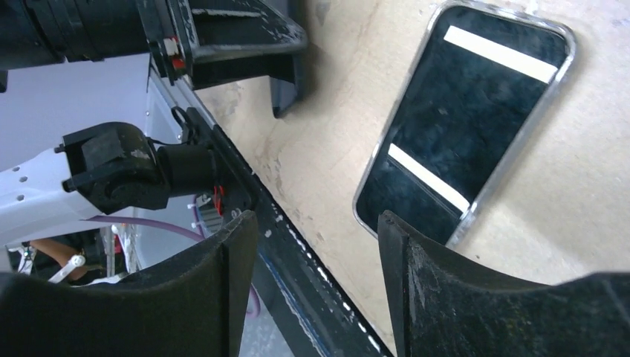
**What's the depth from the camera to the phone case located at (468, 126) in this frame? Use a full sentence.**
The depth of the phone case located at (468, 126) is 171 millimetres.

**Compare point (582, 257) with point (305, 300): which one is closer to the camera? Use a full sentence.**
In the depth comparison of point (582, 257) and point (305, 300), the closer one is point (582, 257).

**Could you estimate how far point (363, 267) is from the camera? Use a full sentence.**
Measured from the camera, point (363, 267) is 256 millimetres away.

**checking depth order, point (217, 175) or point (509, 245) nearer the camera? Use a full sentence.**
Comparing how far point (217, 175) and point (509, 245) are from the camera, the nearer is point (509, 245).

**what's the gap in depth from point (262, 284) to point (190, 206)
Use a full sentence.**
Point (190, 206) sits deeper in the scene than point (262, 284), by 121 millimetres.

